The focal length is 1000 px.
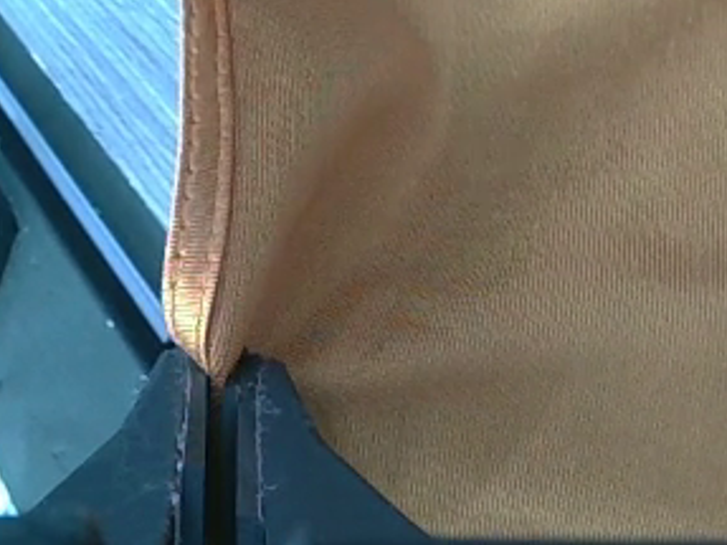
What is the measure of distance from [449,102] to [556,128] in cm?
1.9

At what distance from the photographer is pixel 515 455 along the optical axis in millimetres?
171

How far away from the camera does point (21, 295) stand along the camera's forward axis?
1.113 ft

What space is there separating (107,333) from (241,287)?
0.178 metres

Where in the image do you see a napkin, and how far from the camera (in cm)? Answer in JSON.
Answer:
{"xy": [576, 110], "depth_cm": 17.3}

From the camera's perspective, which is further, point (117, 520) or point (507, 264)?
point (507, 264)

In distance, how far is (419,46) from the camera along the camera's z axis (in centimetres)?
18.0

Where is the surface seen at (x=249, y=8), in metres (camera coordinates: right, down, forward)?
(-0.018, -0.041, 0.154)

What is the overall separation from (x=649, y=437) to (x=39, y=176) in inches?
9.61

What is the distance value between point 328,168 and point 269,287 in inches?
0.85

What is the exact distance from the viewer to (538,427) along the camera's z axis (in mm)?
171

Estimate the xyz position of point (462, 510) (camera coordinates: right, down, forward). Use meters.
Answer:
(0.016, 0.040, 0.171)

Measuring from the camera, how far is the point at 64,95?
30.9 cm

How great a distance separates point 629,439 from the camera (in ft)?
0.545

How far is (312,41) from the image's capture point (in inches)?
6.27

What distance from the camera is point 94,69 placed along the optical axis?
296 mm

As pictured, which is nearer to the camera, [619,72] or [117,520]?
[117,520]
